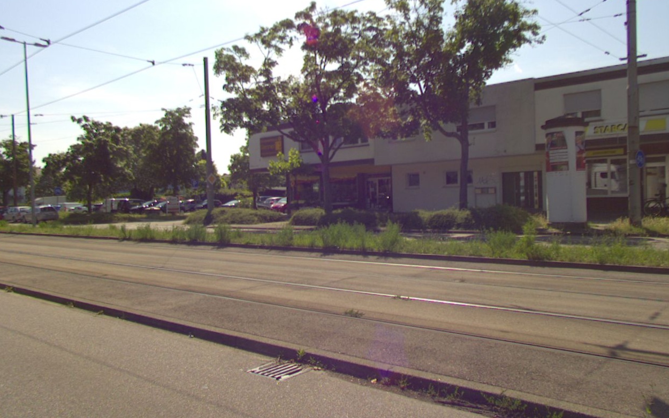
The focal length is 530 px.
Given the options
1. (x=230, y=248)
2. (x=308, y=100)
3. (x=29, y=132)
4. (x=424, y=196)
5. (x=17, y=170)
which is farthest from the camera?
(x=17, y=170)

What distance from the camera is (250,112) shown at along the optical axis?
25.4 m

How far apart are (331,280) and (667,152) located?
75.4 feet

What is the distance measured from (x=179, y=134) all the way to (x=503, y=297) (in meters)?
44.4

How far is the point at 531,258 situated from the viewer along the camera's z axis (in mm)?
10687

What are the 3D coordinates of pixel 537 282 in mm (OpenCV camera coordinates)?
(3262, 1153, 8708)

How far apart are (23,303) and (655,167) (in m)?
30.0

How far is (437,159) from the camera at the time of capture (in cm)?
3112

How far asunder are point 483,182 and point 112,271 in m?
24.0

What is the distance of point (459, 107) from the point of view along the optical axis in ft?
72.8

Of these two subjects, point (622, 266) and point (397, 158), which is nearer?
point (622, 266)

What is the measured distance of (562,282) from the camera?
876cm

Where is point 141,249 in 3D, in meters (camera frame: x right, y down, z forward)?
(-6.47, 1.31, 17.66)

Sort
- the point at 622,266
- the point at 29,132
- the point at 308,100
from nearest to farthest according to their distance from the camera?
1. the point at 622,266
2. the point at 308,100
3. the point at 29,132

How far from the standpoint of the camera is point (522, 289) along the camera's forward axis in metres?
8.18

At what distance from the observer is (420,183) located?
34.1 meters

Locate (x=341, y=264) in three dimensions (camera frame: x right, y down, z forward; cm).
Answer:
(16, 120, 1190)

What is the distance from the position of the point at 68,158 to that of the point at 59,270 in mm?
40241

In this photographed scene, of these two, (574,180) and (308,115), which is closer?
(574,180)

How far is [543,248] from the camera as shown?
10746mm

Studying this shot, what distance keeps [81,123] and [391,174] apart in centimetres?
2967

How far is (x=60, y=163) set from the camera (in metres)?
46.5

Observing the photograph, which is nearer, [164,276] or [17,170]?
[164,276]
